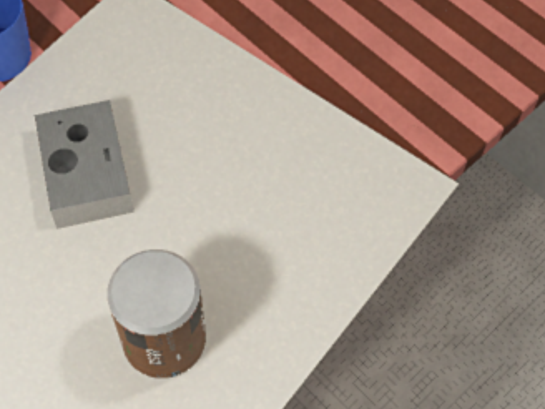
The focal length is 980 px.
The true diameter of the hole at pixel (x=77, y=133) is 0.8 inches.
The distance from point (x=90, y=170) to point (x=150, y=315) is 8.1 inches.
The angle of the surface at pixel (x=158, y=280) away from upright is 90 deg.
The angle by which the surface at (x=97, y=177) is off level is 0 deg.
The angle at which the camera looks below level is 61 deg.
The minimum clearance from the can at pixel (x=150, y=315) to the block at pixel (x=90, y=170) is 3.8 inches.
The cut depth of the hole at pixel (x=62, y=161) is 1.1 inches.
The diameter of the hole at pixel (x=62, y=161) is 1.1 inches.
